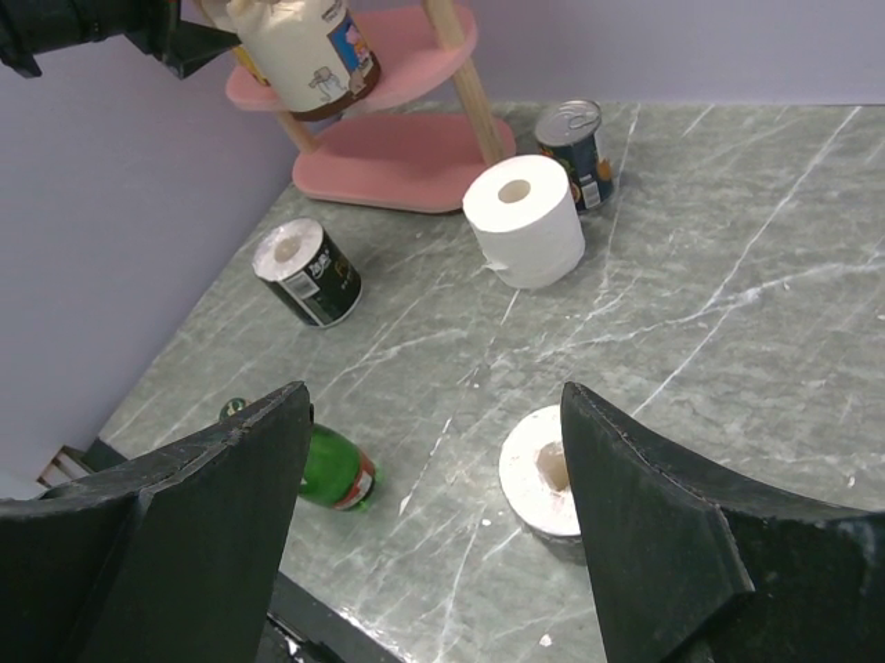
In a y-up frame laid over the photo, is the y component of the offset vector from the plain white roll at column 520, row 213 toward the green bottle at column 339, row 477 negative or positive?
negative
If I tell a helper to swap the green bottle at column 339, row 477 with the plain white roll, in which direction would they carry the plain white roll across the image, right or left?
left
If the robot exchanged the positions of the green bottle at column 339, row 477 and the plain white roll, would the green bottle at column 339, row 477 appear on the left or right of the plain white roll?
right
